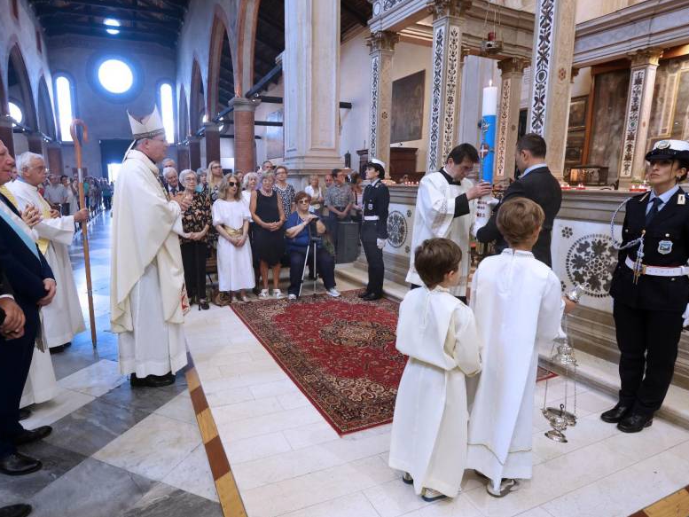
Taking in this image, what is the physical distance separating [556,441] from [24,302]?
2.95 m

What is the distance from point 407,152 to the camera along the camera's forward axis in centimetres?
1284

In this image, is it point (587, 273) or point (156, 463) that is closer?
point (156, 463)

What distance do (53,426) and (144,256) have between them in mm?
1152

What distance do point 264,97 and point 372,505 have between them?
13960mm

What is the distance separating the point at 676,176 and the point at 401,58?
1291cm

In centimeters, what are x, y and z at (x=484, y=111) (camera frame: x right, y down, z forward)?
(79, -84, 262)

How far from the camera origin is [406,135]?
13.9 m

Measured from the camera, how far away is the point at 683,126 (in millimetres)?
8518

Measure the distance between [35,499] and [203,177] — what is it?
550 centimetres

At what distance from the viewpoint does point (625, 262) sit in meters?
2.72

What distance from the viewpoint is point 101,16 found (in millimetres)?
21832

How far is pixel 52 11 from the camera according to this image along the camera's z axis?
2093 cm

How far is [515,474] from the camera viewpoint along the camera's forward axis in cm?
209

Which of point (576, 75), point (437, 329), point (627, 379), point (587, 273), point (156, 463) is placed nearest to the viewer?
point (437, 329)

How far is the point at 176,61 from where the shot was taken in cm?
2589

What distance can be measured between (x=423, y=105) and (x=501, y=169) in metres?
5.16

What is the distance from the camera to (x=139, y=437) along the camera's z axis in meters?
2.49

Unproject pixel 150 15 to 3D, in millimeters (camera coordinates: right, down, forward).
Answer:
(-9981, -12463, 22300)

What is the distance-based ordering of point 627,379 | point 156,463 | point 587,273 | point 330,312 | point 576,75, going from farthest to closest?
point 576,75 > point 330,312 > point 587,273 > point 627,379 > point 156,463

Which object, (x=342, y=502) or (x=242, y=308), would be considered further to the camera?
(x=242, y=308)

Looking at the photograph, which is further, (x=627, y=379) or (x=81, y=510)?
(x=627, y=379)

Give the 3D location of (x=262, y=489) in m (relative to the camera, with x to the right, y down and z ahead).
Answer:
(-0.39, 1.09, 2.09)
